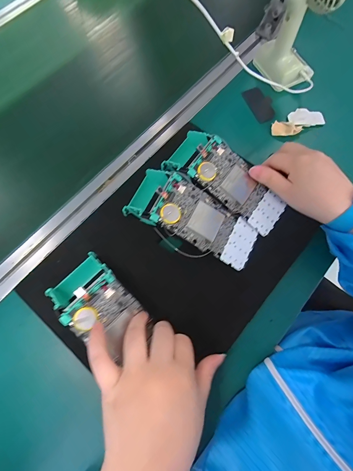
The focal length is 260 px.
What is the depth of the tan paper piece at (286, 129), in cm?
41.6
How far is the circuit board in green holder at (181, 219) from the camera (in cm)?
33.7
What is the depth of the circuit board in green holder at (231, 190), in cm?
35.4
